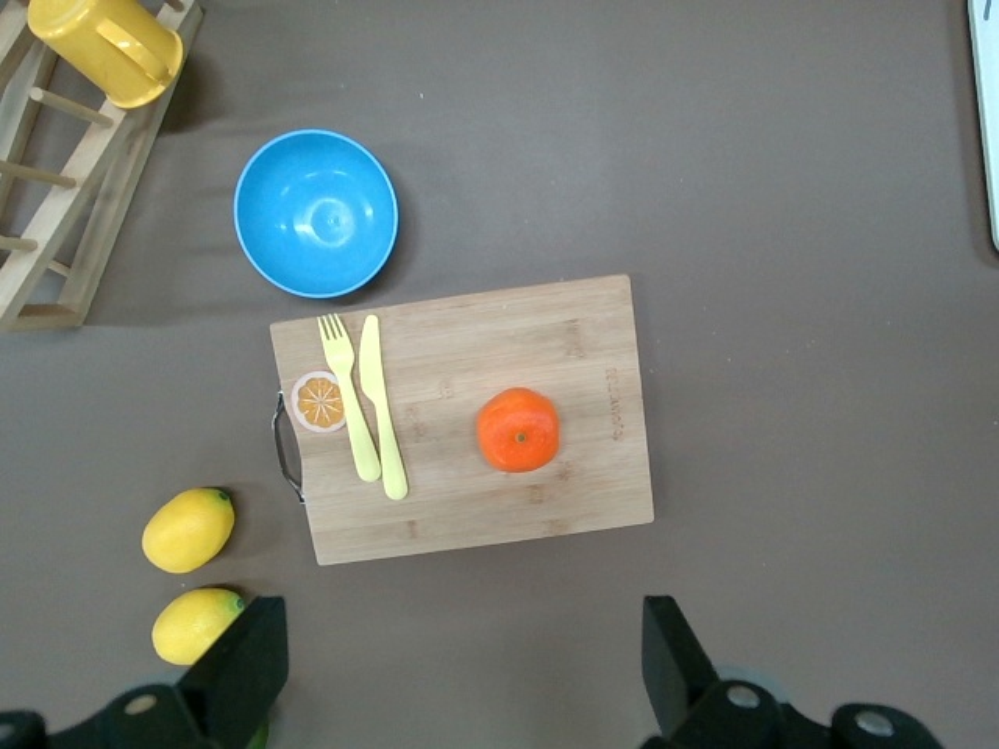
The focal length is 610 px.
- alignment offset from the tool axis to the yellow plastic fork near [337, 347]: 14.0 centimeters left; 5.9 centimeters up
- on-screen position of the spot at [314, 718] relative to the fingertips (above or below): Below
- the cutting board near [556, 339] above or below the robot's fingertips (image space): Above
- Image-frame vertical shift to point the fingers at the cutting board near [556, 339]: Up
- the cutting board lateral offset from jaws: 5.7 centimeters right
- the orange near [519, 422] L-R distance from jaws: 2.2 centimeters right
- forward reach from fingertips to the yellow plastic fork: 38.5 centimeters
